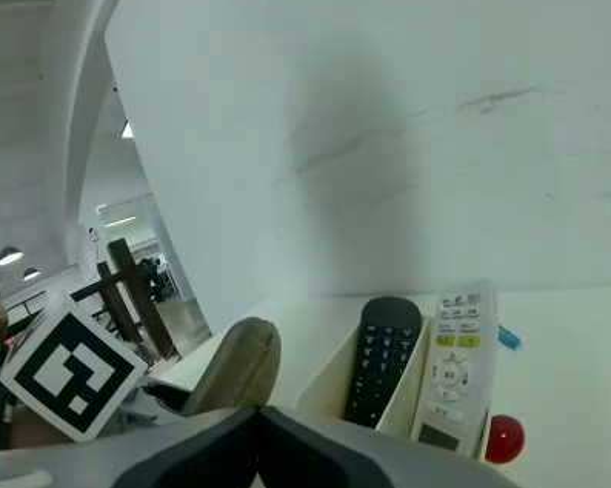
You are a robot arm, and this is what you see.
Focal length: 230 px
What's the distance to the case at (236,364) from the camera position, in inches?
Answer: 6.3 inches
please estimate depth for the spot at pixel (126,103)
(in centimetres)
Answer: 68.5 centimetres
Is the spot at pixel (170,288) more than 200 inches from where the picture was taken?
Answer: no
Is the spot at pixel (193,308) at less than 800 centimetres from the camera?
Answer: yes
